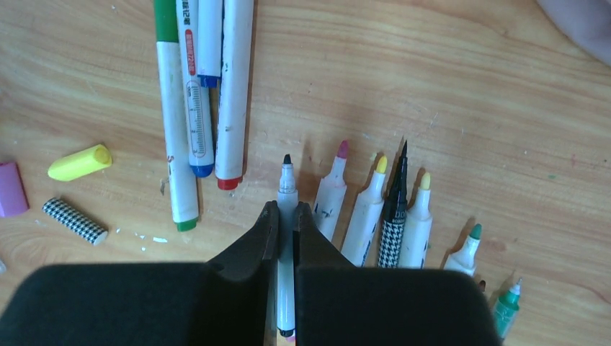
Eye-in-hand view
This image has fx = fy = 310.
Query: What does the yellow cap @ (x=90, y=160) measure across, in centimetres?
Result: 1.2 cm.
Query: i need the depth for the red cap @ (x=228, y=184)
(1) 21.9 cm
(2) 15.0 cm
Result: (2) 15.0 cm
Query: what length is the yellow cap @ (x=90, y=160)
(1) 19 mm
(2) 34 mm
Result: (2) 34 mm
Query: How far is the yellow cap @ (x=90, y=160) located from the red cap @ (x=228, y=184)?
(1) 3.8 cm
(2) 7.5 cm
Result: (2) 7.5 cm
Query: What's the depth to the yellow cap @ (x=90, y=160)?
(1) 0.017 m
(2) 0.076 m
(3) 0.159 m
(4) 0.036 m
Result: (3) 0.159 m
